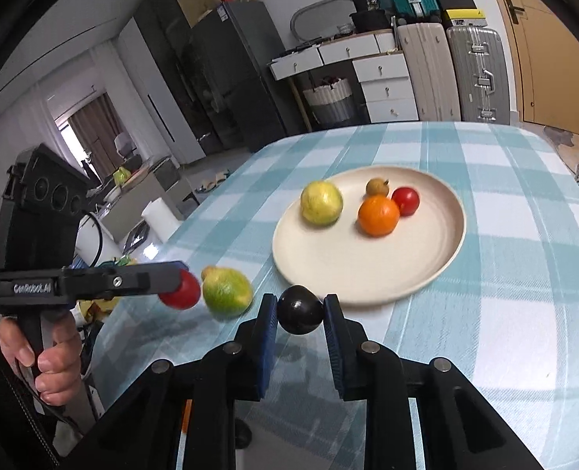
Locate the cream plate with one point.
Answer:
(436, 263)

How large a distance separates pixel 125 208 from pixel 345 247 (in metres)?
1.32

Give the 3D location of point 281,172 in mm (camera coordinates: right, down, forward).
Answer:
(-17, -131, 496)

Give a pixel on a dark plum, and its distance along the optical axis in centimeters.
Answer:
[300,309], 11.9 centimeters

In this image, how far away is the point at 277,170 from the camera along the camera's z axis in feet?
1.69

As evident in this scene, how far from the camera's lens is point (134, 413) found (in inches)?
1.83

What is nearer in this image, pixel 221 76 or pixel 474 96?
pixel 474 96

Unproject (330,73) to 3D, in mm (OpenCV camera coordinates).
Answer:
(332, -1378, 1679)

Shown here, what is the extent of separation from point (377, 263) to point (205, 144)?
3305 millimetres

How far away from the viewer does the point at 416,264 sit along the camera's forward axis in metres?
0.22

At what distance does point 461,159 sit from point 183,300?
17.54 inches

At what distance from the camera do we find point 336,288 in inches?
9.11

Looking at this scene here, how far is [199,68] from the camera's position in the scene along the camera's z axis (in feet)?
6.99

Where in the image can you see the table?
(522, 326)

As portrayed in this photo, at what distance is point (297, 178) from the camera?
0.45m

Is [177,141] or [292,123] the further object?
[177,141]

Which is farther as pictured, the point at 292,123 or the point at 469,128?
the point at 292,123

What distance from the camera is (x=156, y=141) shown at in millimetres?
3201

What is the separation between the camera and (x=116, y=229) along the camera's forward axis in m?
1.08

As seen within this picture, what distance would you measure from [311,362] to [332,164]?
1.205 ft
